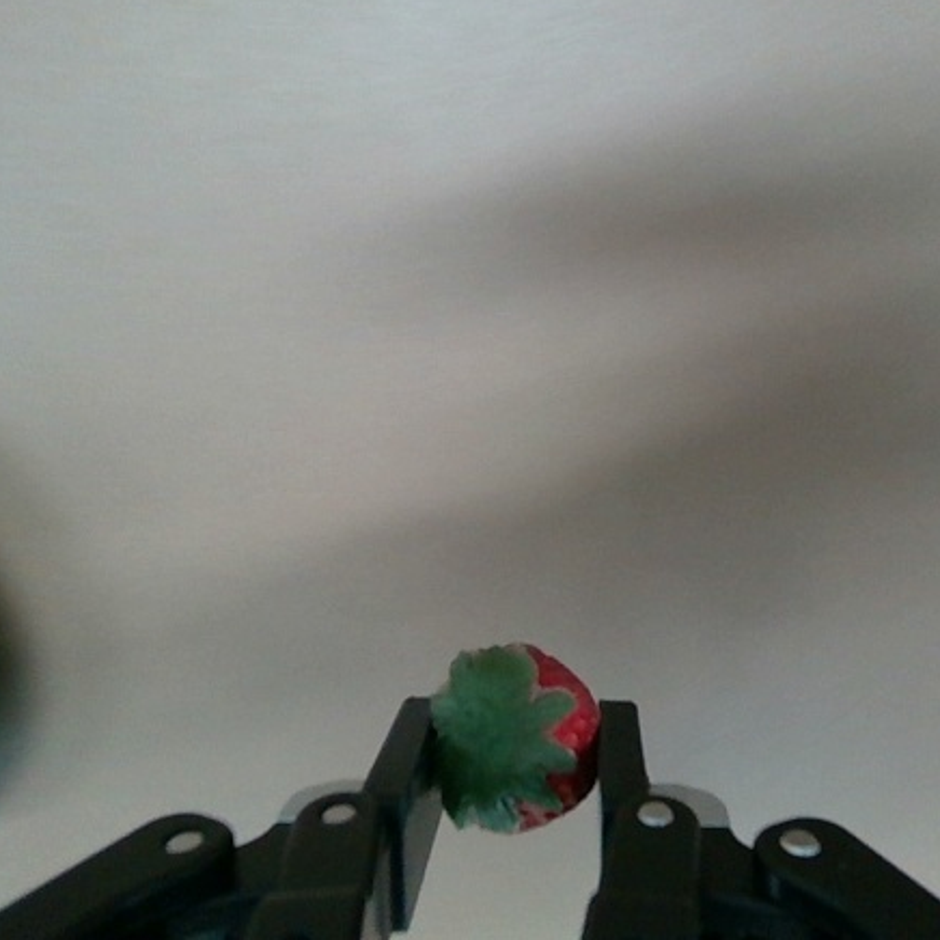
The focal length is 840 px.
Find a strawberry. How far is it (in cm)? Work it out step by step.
Position in the image: (516, 736)
Opposite edges: (516, 645), (516, 833)
Span in the image = 833 - 645 = 188 px
True span: about 3.1 cm
Depth = focal length * true span / span in the image = 840 * 3.1 / 188 = 13.9 cm
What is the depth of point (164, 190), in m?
0.213
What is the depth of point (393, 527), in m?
0.247
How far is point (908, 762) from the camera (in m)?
0.272
